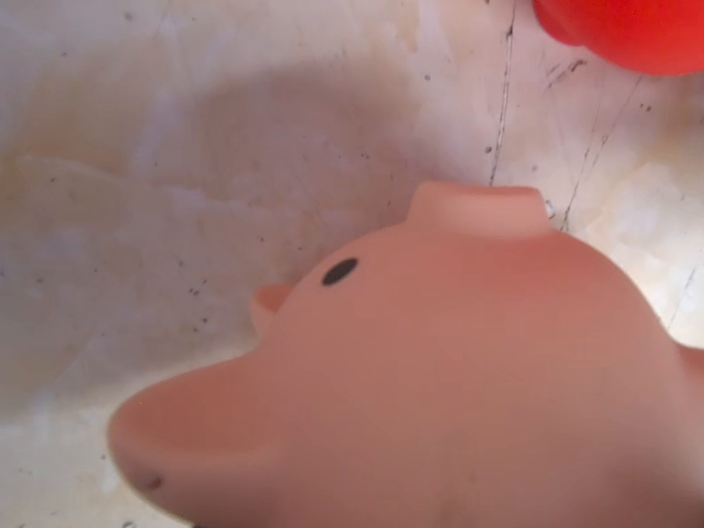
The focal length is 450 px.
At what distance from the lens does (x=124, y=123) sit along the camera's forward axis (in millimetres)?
150

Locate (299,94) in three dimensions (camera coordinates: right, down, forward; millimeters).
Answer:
(-14, -48, 146)

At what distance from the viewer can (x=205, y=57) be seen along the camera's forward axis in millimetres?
146

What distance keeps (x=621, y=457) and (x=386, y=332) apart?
0.04 metres

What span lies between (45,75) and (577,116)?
6.18 inches

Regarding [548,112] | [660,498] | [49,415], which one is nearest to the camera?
[660,498]

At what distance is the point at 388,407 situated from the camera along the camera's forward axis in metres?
0.07

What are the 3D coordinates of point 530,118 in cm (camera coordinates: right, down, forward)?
(6.0, -4.6, 14.2)

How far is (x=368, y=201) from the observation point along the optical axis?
149 mm

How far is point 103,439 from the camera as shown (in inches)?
6.46

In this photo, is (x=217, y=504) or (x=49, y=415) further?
(x=49, y=415)

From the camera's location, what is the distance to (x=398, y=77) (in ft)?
0.47

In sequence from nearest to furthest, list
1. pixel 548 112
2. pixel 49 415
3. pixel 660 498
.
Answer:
pixel 660 498 → pixel 548 112 → pixel 49 415

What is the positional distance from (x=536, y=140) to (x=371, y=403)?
0.11m

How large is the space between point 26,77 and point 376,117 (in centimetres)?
9.3

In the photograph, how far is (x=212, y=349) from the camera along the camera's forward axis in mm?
158

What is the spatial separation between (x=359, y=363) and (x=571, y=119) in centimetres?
11.7

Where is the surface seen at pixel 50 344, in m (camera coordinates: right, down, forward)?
(-0.084, 0.022, 0.160)

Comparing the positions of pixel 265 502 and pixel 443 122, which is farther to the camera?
pixel 443 122

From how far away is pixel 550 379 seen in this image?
0.06 metres

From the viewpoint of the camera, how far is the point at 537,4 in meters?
0.13

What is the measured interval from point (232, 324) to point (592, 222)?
0.411 feet

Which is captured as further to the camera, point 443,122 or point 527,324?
point 443,122
